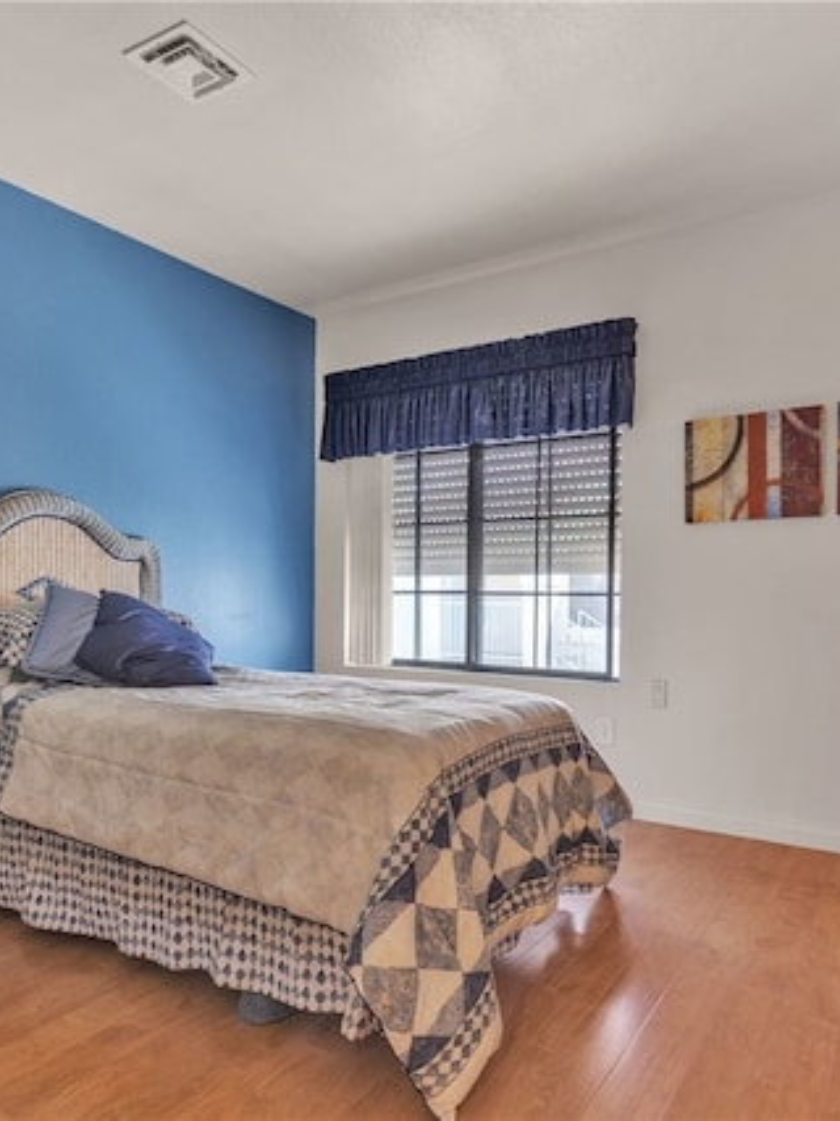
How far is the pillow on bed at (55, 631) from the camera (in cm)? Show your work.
Edge pixels: (54, 581), (54, 681)
Actual span ≈ 33.1 cm
Span in pixels = 681 - 581 = 100 px
Focal length ≈ 780 px
Depth = focal length × actual span / span in pixels = 780 × 33.1 / 100 = 258.2 cm
